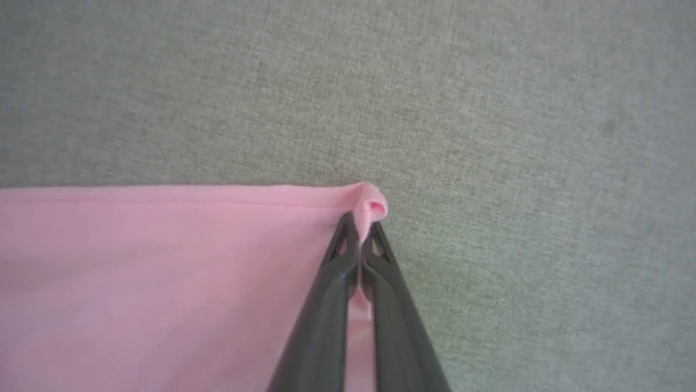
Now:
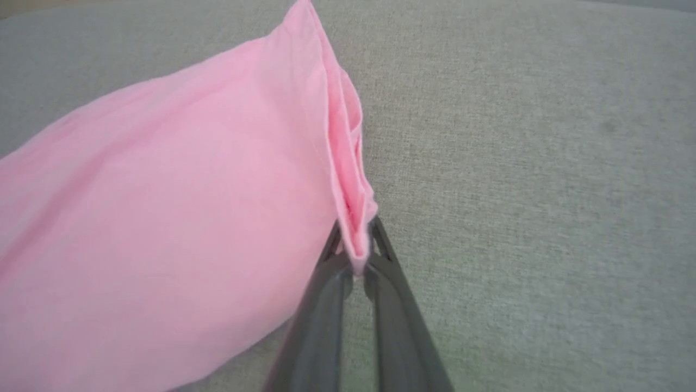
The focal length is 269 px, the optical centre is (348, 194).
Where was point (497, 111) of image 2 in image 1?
[393, 27]
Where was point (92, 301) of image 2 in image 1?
out of view
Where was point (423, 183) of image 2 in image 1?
[268, 125]
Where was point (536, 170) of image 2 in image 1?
[419, 122]
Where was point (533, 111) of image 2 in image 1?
[440, 35]
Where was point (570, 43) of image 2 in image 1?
out of view
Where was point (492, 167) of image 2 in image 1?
[365, 113]
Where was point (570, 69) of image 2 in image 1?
out of view
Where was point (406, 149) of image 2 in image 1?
[253, 69]
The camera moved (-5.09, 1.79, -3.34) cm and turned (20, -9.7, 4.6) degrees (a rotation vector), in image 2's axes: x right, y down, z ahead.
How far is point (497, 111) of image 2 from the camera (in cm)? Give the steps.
In image 1: (393, 27)
Lens distortion: small
Corrected for the turn = (393, 27) rotated by (-20, 9.7, -4.6) degrees = (423, 130)
Disparity in x = 423 - 497 = -74 px
Pixels from centre = 423 - 348 = 75 px
Depth = (focal length * move right - pixels from centre * move ahead) / disparity = (269 * (-5.09) - 75 * (-3.34)) / (-74) = (-1369.21 - (-250.5)) / (-74) = -1118.71 / (-74) = 15.1 cm
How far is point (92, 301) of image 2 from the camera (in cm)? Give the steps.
In image 1: out of view, so can't triangulate
Depth by eye ≈ 12.2 cm
